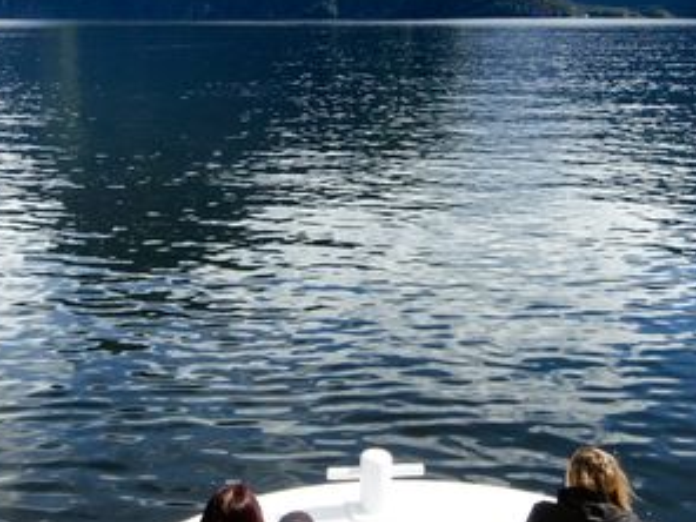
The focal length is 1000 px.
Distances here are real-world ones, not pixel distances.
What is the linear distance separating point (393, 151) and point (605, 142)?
1113 cm

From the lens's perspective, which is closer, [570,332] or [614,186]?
[570,332]

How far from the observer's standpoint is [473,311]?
72.1 feet

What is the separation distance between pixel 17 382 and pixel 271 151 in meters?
28.5

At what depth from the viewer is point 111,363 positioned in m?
18.8

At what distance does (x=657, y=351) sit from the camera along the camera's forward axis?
778 inches

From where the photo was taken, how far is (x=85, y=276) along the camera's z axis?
24.6 meters

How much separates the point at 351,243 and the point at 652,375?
36.8 ft

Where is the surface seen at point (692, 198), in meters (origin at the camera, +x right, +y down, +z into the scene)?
(11.95, -2.19, 34.61)

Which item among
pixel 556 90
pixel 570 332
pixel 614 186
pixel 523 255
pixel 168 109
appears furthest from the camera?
pixel 556 90

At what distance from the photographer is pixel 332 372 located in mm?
18575

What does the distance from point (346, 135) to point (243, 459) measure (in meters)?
37.4

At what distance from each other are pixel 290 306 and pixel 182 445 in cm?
697

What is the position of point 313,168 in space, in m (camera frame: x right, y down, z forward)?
(-1.40, -3.85, 40.88)

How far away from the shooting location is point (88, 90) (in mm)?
77295

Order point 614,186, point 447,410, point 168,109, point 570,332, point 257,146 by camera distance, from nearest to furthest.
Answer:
point 447,410 < point 570,332 < point 614,186 < point 257,146 < point 168,109

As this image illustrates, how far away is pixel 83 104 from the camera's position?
6669 cm

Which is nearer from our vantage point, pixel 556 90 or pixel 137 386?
pixel 137 386

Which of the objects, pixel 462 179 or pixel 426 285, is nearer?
pixel 426 285

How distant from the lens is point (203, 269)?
25.3 meters

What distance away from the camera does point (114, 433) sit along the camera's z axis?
629 inches

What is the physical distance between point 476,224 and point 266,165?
535 inches

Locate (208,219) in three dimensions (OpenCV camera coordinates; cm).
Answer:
(-435, -131, 3099)
